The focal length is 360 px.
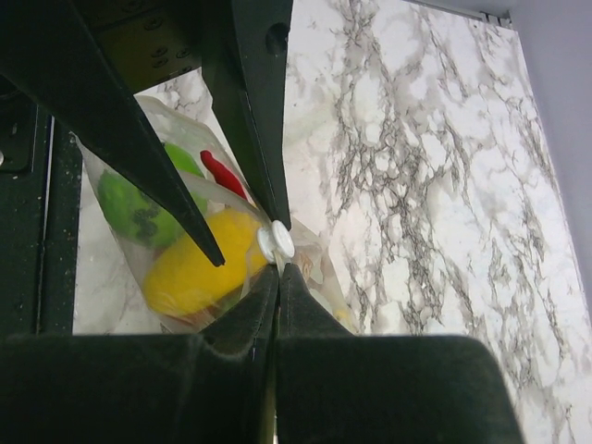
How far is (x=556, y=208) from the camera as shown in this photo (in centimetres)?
59.8

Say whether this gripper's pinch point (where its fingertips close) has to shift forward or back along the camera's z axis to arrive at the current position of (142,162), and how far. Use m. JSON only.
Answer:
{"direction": "back", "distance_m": 0.043}

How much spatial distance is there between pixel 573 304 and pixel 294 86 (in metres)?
0.54

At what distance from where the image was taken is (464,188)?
21.20 inches

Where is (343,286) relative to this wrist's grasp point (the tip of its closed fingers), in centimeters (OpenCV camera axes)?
(6.0, 5.5, 28.5)

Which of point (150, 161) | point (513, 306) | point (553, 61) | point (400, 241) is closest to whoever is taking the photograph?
point (150, 161)

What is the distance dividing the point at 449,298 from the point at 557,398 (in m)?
0.22

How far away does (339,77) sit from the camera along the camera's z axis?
506 mm

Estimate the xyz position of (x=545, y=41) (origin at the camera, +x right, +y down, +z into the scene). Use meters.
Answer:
(0.443, -0.328, 0.644)

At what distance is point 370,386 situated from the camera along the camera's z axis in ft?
0.10

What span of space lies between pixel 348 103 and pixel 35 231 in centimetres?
39.7

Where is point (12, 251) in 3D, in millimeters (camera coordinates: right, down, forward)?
(-264, 25, 331)

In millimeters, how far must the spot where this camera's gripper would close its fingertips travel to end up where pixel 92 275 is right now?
278

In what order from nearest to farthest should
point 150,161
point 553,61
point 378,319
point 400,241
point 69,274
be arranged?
point 150,161, point 69,274, point 378,319, point 400,241, point 553,61

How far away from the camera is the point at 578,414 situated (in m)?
0.51

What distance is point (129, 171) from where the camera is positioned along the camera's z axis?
0.10 meters

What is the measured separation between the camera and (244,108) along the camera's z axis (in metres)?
0.11

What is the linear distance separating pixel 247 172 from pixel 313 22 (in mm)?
456

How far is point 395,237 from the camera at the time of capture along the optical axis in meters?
0.47

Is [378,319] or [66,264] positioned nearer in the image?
[66,264]

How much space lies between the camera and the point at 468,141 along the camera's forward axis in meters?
0.56

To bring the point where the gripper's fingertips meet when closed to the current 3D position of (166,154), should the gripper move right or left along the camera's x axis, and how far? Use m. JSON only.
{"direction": "left", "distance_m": 0.034}

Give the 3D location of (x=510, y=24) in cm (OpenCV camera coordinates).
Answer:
(40.8, -38.4, 69.1)

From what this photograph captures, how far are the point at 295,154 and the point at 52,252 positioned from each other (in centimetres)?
28.2

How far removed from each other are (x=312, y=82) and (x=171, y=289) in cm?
34.5

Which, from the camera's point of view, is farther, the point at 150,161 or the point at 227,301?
the point at 227,301
